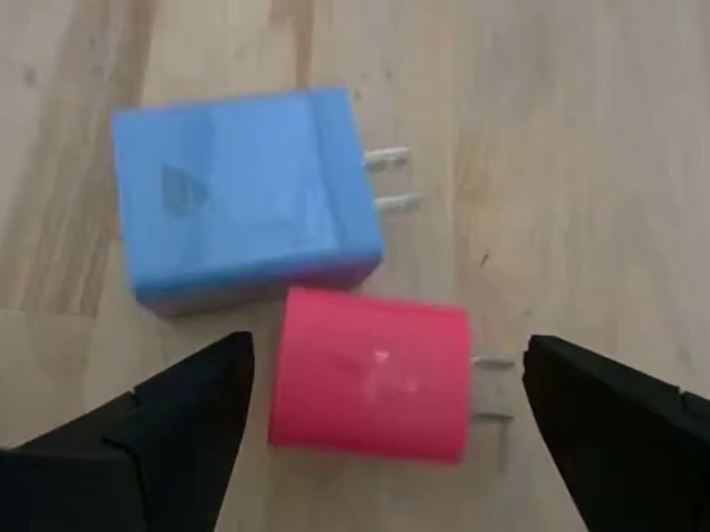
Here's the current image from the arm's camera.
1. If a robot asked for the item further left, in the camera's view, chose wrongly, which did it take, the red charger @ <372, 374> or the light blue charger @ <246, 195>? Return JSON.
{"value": "the red charger"}
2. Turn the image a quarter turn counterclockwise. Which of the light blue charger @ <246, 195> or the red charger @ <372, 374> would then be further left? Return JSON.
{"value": "the light blue charger"}
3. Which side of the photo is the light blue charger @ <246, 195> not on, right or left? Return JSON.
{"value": "right"}
